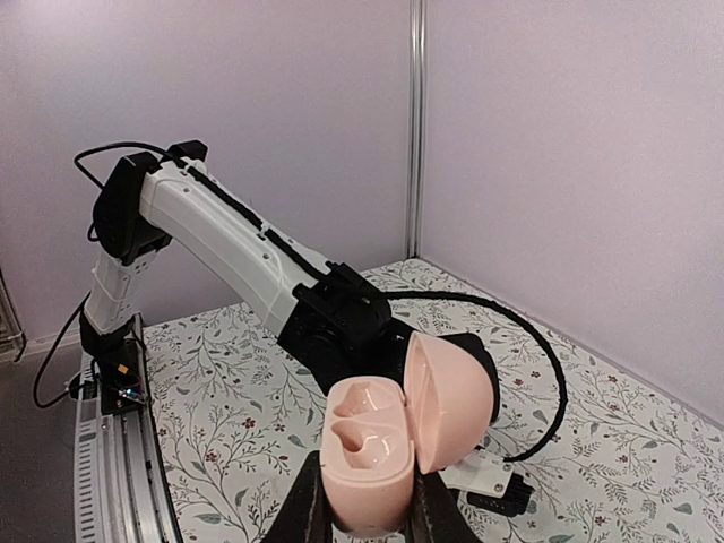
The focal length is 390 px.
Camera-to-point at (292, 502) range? 69 mm.
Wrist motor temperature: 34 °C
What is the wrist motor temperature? 34 °C
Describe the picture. An open pale pink case is held by a dark gripper above a floral-patterned surface, with a white and black robot arm behind it and plain pale walls around.
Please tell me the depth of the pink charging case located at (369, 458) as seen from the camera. 77 mm.
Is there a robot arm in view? Yes, a white and black robot arm is in view.
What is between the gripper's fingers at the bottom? An open pale pink case
